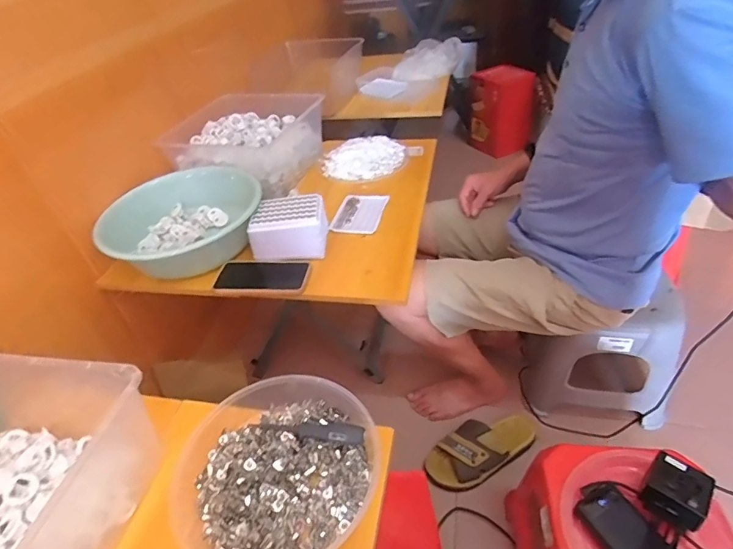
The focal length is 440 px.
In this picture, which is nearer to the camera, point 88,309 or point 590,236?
point 590,236

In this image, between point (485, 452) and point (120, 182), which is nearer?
point (485, 452)

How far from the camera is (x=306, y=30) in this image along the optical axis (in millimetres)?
1847

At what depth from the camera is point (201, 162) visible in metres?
0.979

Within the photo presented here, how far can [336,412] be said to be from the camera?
22.26 inches

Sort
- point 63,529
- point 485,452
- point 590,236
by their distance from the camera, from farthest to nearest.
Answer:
point 485,452 → point 590,236 → point 63,529

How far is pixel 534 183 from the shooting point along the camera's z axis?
2.644 ft

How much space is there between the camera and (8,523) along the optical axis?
0.481 metres

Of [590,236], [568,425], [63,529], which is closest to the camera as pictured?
[63,529]

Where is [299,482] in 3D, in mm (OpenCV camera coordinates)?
(-75, 232, 495)

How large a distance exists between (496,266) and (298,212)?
376 millimetres

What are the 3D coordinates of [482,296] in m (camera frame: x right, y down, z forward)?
(0.212, 0.041, 0.810)

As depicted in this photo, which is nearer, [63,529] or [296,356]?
[63,529]

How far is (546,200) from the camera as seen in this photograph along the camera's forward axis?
0.785m

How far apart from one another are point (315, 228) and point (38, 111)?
73.3 cm

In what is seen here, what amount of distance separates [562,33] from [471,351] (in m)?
1.150

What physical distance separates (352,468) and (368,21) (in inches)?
97.65

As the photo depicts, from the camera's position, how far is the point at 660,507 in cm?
61.6

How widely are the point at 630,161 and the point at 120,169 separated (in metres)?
1.103

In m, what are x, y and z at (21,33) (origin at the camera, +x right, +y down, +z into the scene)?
(-0.717, -0.502, 0.924)

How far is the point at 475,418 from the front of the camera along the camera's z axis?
42.99 inches

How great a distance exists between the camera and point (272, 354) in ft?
3.942

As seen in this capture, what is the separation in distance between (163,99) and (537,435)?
4.046ft
